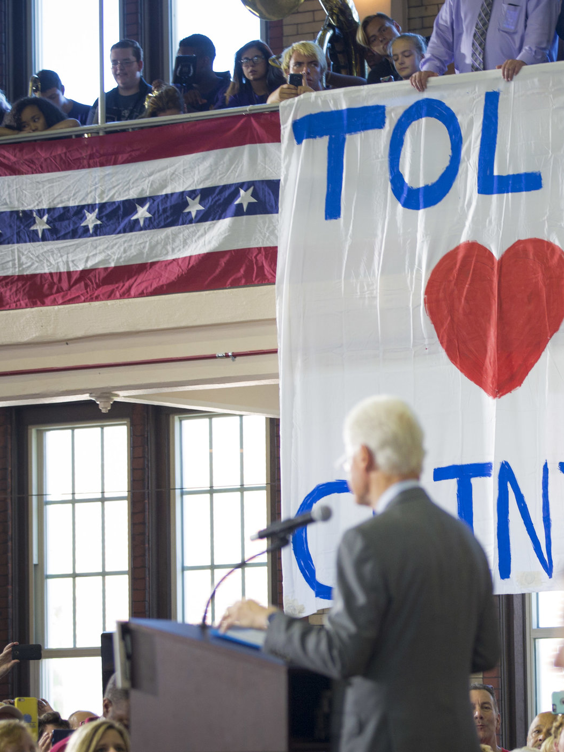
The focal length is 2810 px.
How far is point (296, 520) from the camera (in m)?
5.867
